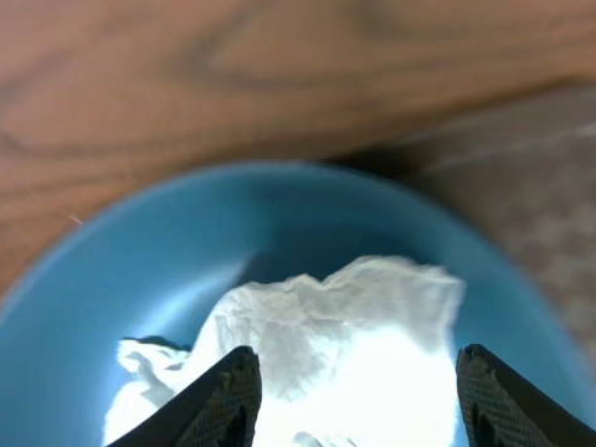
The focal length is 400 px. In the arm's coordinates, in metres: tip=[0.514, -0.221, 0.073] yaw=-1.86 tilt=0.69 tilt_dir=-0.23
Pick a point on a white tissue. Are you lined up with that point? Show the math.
White tissue: at (347, 334)
Where the gripper would land if it went straight down: (357, 352)
Gap right in the image ≈ -0.004 m
Gap up in the image ≈ 0.006 m
Image right, in the arm's axes = (cos(yaw), sin(yaw)) = (cos(-1.86), sin(-1.86)) = (-0.285, -0.958)
Image up, in the arm's axes = (-sin(yaw), cos(yaw)) = (0.958, -0.285)
Move = gap right × image right + gap up × image up = -0.004 × (-0.285, -0.958) + 0.006 × (0.958, -0.285) = (0.007, 0.002) m
Goal = tip + move = (0.514, -0.221) + (0.007, 0.002) = (0.521, -0.219) m
Length of the move = √(0.007² + 0.002²) = 0.007 m
Lined up (within 0.02 m)? 0.007 < 0.02, so yes
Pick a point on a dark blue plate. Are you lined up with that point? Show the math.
Dark blue plate: at (265, 222)
Where the gripper would land if it went straight down: (357, 352)
Gap right in the image ≈ -0.036 m
Gap up in the image ≈ 0.047 m
Image right, in the arm's axes = (cos(yaw), sin(yaw)) = (cos(-1.86), sin(-1.86)) = (-0.285, -0.958)
Image up, in the arm's axes = (-sin(yaw), cos(yaw)) = (0.958, -0.285)
Move = gap right × image right + gap up × image up = -0.036 × (-0.285, -0.958) + 0.047 × (0.958, -0.285) = (0.055, 0.021) m
Goal = tip + move = (0.514, -0.221) + (0.055, 0.021) = (0.569, -0.200) m
Length of the move = √(0.055² + 0.021²) = 0.059 m
Lined up (within 0.02 m)? 0.059 ≥ 0.02, so no
